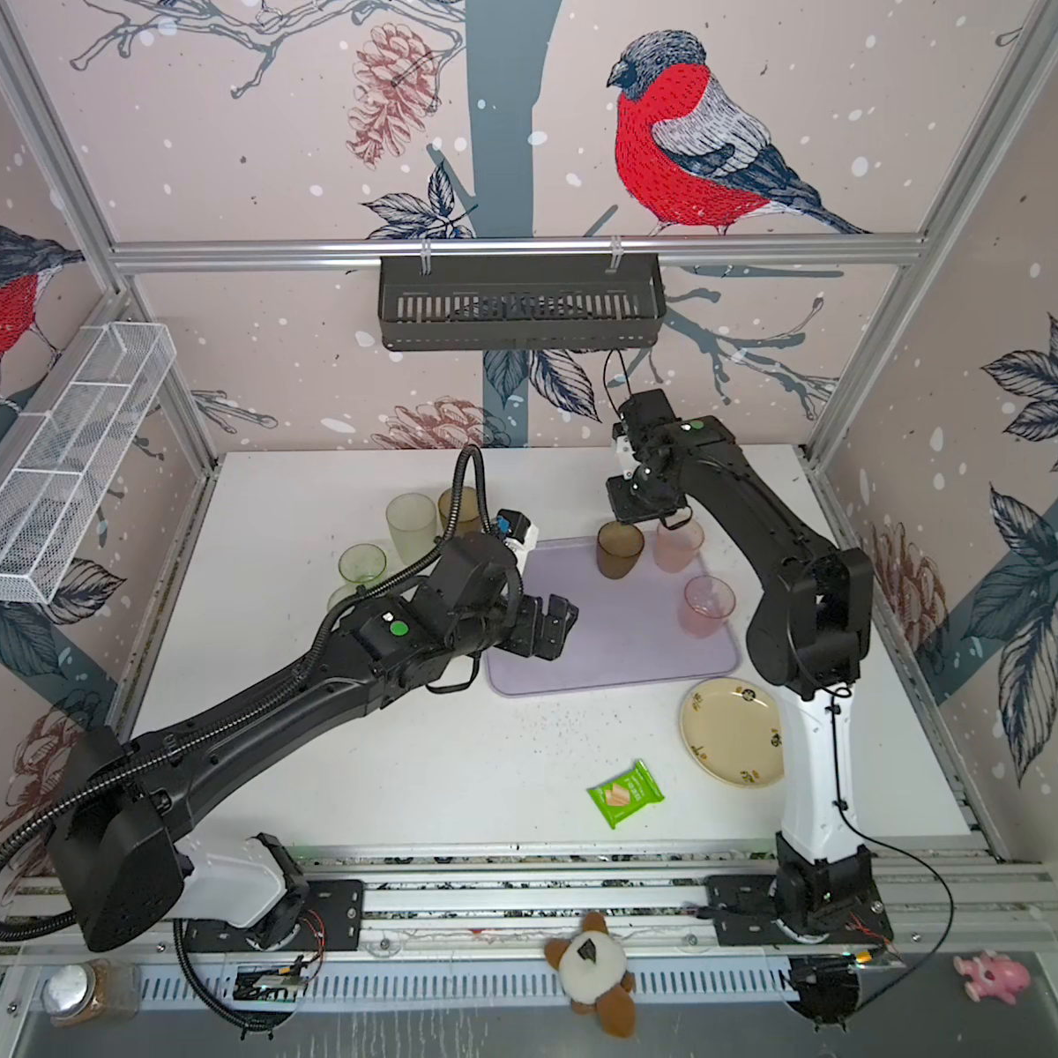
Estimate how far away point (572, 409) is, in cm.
120.7
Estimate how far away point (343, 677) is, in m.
0.510
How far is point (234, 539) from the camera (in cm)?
110.3
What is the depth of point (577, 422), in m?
1.221
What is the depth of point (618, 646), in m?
0.976
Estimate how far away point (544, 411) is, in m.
1.203
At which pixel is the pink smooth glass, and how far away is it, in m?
(700, 615), 0.922 m
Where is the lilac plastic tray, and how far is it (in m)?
(633, 635), 0.996 m
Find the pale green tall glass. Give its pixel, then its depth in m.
(420, 527), 0.980 m
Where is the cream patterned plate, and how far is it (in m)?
(731, 728), 0.873 m
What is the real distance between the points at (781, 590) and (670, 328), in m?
0.638
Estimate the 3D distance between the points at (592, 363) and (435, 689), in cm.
70.3
